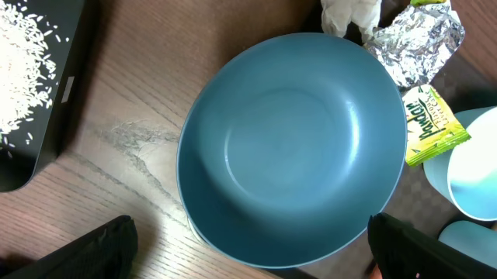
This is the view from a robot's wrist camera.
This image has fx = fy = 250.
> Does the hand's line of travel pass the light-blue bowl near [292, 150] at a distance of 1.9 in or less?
Nope
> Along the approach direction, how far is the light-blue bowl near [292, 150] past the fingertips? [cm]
15.6
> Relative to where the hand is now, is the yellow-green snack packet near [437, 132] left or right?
right
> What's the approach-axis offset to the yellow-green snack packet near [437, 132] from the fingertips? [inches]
5.5
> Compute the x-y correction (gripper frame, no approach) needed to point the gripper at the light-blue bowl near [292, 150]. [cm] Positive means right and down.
[4.3, 5.1]
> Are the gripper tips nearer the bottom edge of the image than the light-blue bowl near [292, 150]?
Yep
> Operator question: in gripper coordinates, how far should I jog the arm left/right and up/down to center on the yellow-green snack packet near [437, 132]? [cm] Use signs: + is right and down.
[17.4, 2.3]
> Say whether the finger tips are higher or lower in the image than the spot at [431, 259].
Higher
